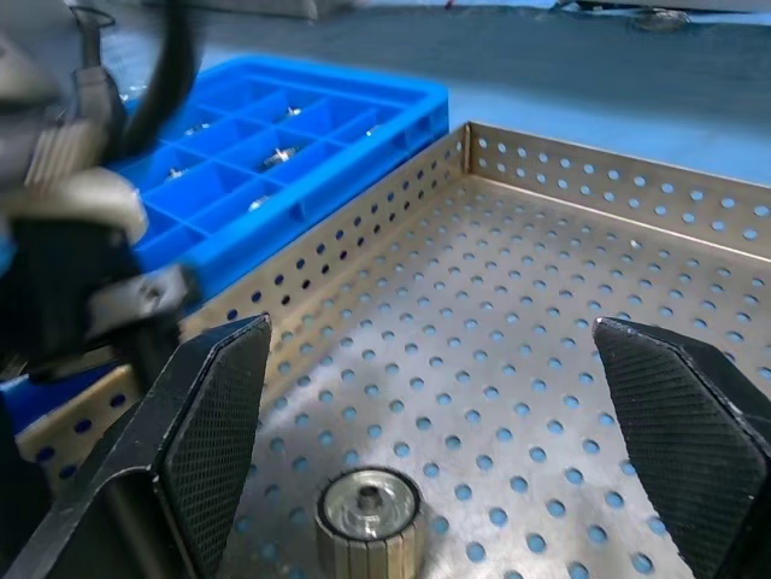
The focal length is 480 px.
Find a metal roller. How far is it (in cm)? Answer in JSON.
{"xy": [370, 515], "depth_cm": 15.1}
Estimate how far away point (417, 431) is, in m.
0.202
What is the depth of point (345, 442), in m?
0.201
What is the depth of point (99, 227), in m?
0.128
